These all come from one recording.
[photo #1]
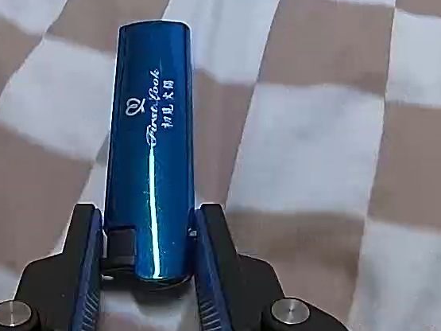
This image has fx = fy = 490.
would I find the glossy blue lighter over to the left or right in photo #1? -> left
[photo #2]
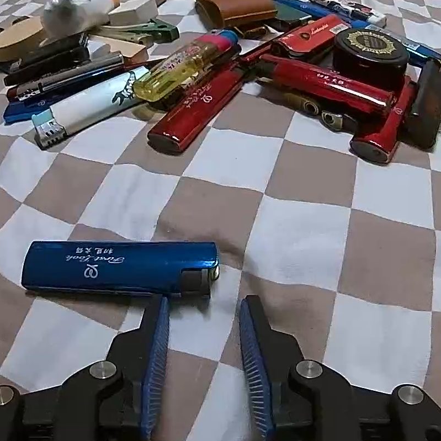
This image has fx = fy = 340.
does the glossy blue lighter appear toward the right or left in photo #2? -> left
